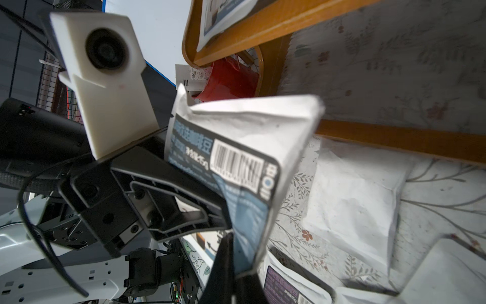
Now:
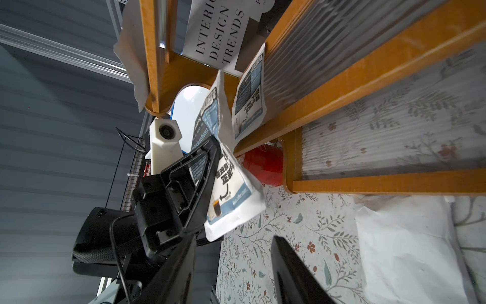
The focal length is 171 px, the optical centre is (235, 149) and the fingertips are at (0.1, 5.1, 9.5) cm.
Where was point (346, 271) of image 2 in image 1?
[289, 203]
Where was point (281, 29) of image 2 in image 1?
out of view
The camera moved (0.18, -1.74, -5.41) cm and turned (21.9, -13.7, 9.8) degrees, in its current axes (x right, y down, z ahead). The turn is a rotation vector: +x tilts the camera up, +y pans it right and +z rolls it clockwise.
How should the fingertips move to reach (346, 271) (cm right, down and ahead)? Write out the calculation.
Match in image 1: (289, 203)
Lens distortion: small
Without the rotation = (289, 203) rotated by (-21.9, 13.7, -9.8) degrees = (379, 285)
Disparity in x = 379 − 346 = 33 px
Pixels from centre = 379 − 235 = 144 px
Depth = (focal length × move right − pixels from centre × move ahead) ÷ disparity = (171 × 0.18 − 144 × (-5.41)) ÷ 33 = (30.78 − (-779.04)) ÷ 33 = 809.82 ÷ 33 = 24.5 cm
Right of the camera ≈ 16.0 cm
Down from the camera ≈ 16.4 cm
From the fingertips = (right, down, depth) − fingertips = (16.0, 16.4, 24.5) − (0.1, 5.1, 9.5) = (15.9, 11.3, 15.0) cm
Would the fingertips close on that exact spot? no
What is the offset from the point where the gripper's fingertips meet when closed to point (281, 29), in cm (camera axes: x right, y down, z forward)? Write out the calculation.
Match in image 1: out of view, so can't triangulate
Depth ≈ 21.6 cm
Right of the camera ≈ 5.8 cm
Down from the camera ≈ -14.1 cm
From the fingertips = (right, down, depth) − fingertips = (5.8, -14.1, 21.6) − (0.1, 5.1, 9.5) = (5.7, -19.2, 12.1) cm
Would the fingertips close on that exact spot? no
